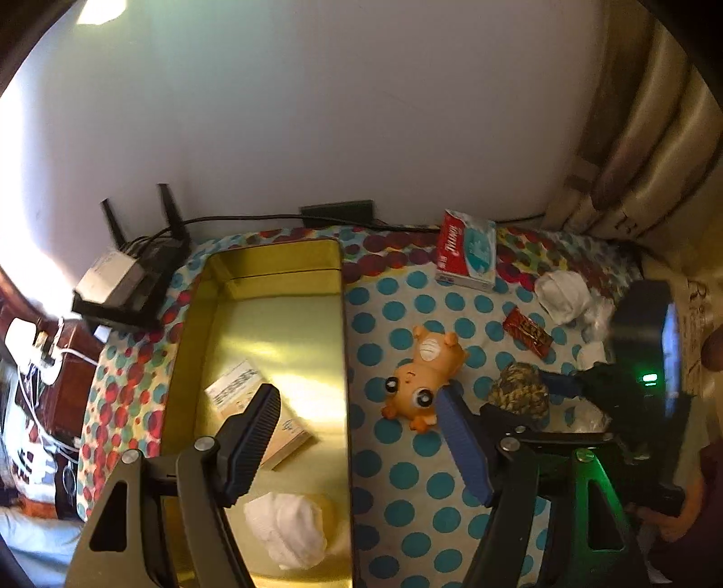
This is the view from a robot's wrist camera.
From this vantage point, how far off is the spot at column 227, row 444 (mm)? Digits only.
72

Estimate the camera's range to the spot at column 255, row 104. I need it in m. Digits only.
0.228

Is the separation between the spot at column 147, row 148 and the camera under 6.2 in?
nope

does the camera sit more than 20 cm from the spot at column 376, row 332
yep

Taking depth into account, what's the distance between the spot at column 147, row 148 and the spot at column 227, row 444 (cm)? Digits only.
38.9

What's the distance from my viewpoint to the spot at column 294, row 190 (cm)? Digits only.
33.2

